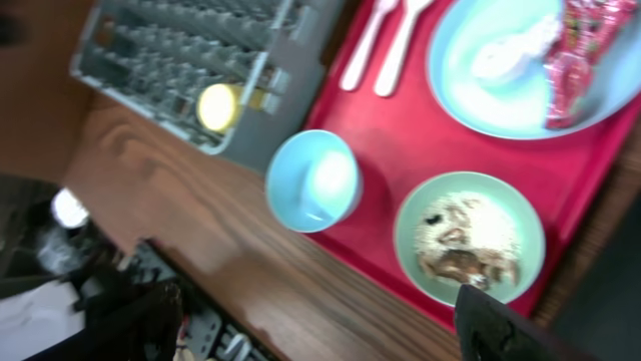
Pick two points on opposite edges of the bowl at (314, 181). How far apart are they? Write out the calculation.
Real size ~ 11.4 cm
Edge pixels: (290, 138), (333, 223)
Size in pixels = sqrt((333 - 290)**2 + (223 - 138)**2) = 95 px
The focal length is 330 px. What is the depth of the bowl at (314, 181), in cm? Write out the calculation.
Distance from the camera = focal length * real size / size in pixels = 330 * 11.4 / 95 = 39.6 cm
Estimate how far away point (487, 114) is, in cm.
33.0
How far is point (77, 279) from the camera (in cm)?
36.9
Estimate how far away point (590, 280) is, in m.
0.269
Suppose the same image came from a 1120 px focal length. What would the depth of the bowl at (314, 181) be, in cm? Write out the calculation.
Distance from the camera = focal length * real size / size in pixels = 1120 * 11.4 / 95 = 134.4 cm
